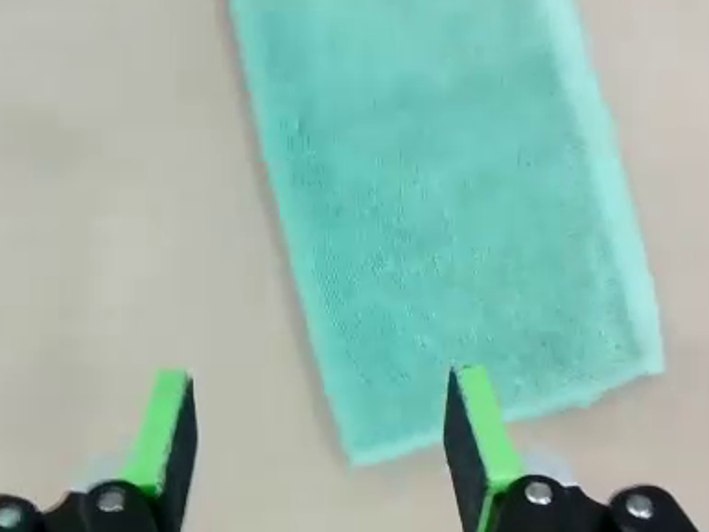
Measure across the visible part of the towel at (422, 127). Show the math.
Real size ≈ 19.0 cm
Endpoints: (267, 168), (597, 83)
Size in pixels = √((597 − 267)² + (168 − 83)²) = 341 px
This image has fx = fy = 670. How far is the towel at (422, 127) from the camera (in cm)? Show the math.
Distance = focal length × real size / size in pixels = 670 × 19.0 / 341 = 37.3 cm
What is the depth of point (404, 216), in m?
0.35
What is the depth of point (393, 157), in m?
0.36
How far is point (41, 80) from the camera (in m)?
0.40
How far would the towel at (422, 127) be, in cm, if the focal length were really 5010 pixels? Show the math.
Distance = focal length × real size / size in pixels = 5010 × 19.0 / 341 = 279.1 cm
